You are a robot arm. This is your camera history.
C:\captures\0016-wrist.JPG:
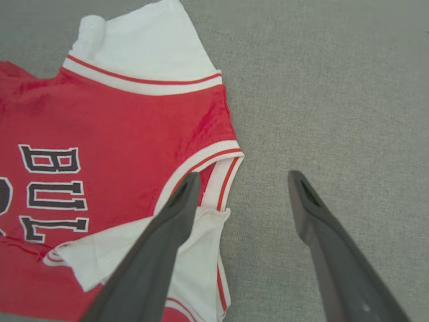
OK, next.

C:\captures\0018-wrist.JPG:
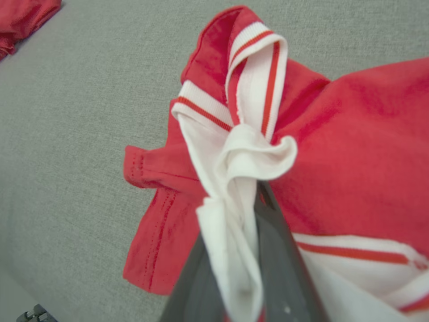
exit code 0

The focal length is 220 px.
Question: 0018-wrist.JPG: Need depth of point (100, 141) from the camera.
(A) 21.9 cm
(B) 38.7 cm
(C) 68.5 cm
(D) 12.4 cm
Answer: A

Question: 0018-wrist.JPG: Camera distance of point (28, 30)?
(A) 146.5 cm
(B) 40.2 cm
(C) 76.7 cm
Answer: B

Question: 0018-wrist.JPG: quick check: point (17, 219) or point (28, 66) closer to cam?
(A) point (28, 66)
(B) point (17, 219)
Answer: B

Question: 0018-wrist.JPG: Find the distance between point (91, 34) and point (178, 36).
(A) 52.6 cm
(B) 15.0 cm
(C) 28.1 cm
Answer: B

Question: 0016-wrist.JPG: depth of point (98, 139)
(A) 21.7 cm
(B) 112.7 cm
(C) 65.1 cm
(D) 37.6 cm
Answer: A

